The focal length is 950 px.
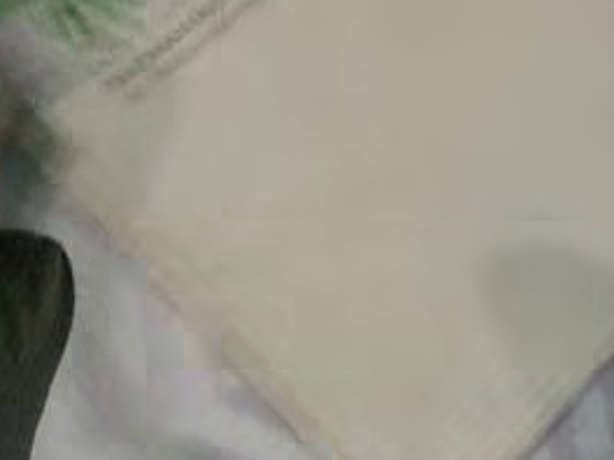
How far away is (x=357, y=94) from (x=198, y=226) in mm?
52

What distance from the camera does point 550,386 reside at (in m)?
0.21

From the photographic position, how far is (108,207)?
22.6 centimetres

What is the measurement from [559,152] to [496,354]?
53 millimetres

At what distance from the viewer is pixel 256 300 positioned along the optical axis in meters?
0.22

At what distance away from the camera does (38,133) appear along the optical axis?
0.23 m

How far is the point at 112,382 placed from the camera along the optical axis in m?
0.21

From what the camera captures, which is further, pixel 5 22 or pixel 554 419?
pixel 5 22

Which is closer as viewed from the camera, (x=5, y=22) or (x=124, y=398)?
(x=124, y=398)

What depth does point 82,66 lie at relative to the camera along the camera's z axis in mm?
242

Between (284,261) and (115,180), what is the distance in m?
0.05

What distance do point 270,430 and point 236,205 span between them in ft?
0.18

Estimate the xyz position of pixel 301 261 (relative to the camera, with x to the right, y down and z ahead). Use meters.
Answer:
(-0.001, 0.007, 0.219)

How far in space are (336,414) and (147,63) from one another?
102mm

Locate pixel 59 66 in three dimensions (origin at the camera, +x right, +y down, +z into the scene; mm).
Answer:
(-64, -43, 242)

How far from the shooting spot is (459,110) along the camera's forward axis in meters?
0.23

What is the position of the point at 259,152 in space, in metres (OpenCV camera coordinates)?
(-0.012, -0.019, 0.230)

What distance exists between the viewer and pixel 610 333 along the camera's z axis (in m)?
0.21

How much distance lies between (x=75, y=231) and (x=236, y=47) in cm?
6.2

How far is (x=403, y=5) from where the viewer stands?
24.2cm

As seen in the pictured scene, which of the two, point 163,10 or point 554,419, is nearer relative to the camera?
point 554,419
